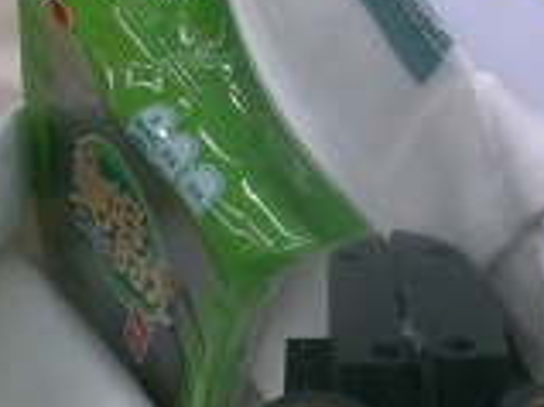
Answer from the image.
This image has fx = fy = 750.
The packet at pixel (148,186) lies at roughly 0.166 metres from the camera.
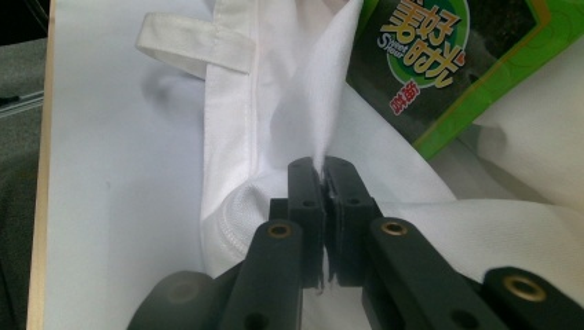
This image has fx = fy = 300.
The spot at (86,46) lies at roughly 0.280 metres from the camera.
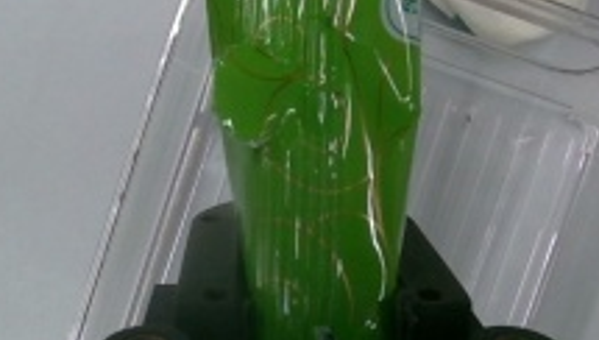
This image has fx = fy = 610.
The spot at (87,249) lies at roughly 0.220 metres from the camera.
